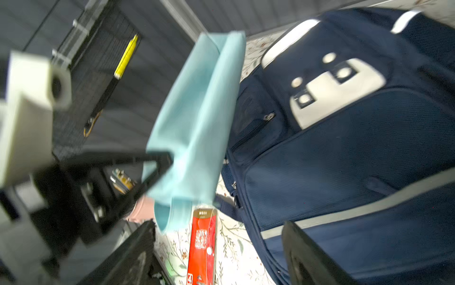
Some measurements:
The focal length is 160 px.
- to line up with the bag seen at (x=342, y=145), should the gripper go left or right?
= right
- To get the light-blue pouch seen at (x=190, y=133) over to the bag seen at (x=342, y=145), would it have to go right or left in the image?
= right
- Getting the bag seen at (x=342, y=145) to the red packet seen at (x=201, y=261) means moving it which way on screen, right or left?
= left
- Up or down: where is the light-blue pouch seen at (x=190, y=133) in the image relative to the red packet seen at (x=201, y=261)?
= up
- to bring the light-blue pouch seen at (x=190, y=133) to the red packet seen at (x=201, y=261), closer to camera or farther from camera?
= farther
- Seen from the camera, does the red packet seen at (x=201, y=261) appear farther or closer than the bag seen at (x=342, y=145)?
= farther
